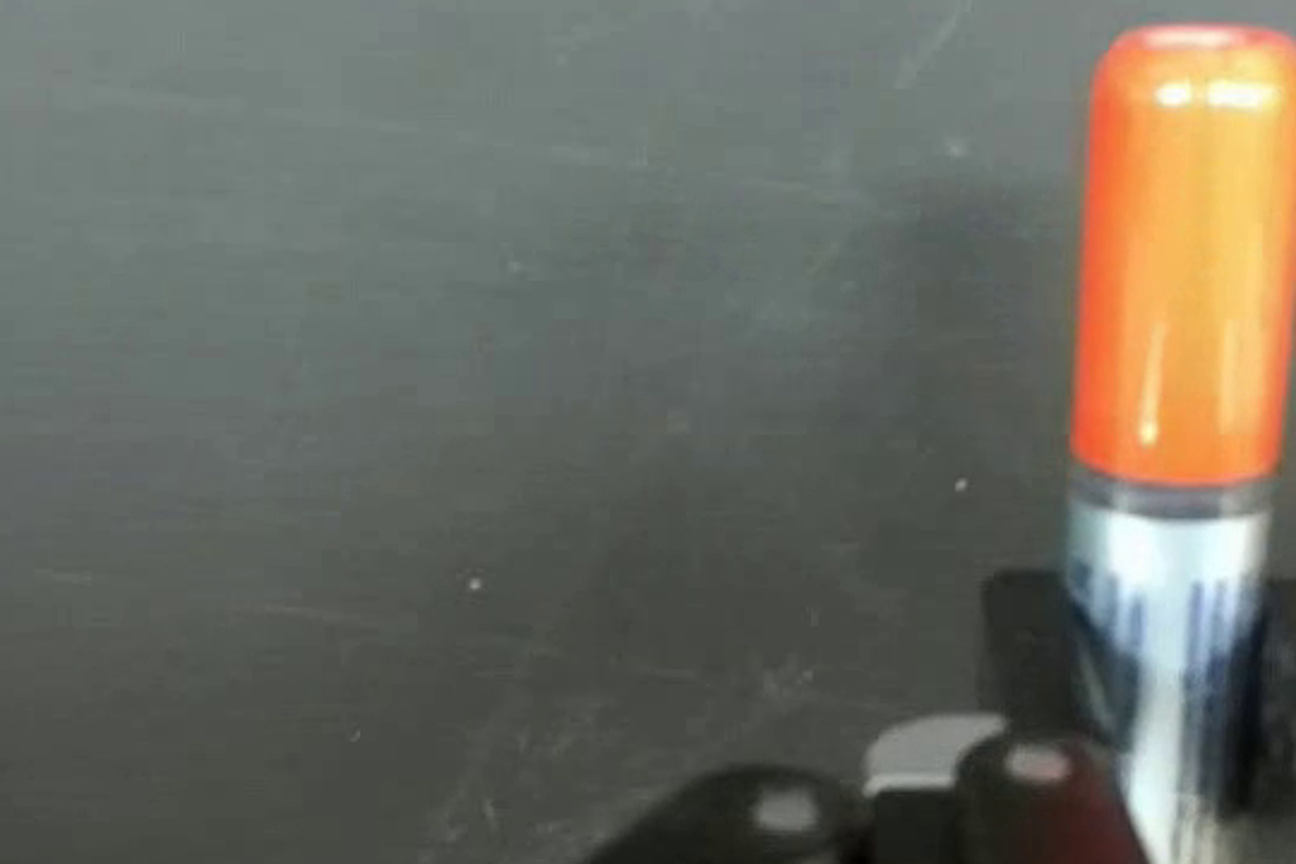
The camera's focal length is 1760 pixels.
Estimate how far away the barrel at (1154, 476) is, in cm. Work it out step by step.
True size ≈ 1.8 cm
Edges: (1072, 470), (1273, 486)
Apparent size = √((1273 - 1072)² + (486 - 470)²) = 202 px
Depth = focal length × true size / apparent size = 1760 × 1.8 / 202 = 15.7 cm
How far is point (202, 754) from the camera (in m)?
0.242
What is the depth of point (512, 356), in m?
0.221
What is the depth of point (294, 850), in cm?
24.7
